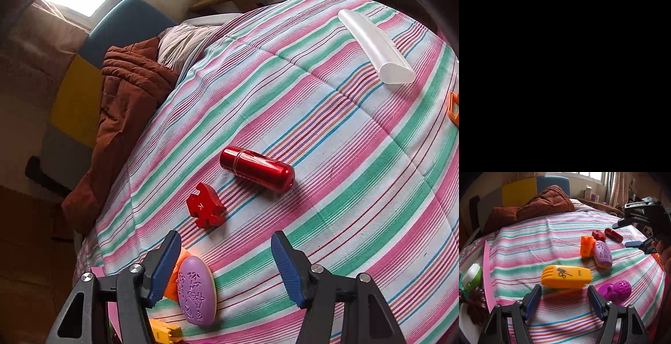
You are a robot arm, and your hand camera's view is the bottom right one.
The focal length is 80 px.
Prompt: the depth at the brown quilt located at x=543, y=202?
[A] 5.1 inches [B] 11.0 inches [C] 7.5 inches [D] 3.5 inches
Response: [B]

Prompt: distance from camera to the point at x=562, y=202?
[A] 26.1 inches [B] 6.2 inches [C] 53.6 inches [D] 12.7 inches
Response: [D]

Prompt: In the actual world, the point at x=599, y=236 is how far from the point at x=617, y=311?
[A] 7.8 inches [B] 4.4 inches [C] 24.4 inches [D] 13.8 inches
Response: [A]

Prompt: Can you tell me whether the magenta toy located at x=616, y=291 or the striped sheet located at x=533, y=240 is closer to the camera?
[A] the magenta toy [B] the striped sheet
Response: [A]

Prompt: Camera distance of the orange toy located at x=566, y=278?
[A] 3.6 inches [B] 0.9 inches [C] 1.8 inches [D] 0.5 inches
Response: [A]

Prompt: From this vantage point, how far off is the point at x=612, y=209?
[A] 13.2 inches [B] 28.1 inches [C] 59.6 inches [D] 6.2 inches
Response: [B]

